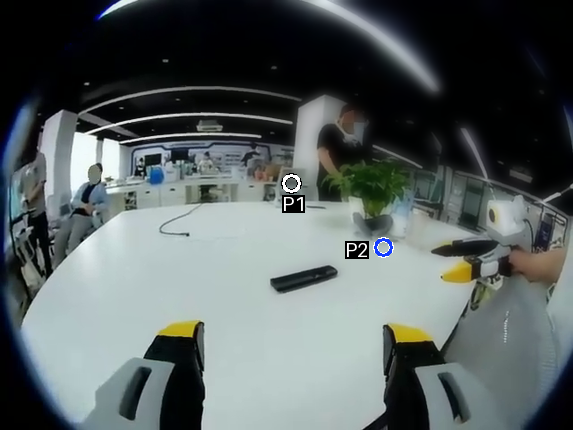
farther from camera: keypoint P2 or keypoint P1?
Keypoint P1
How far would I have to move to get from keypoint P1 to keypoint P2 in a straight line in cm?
235.4 cm
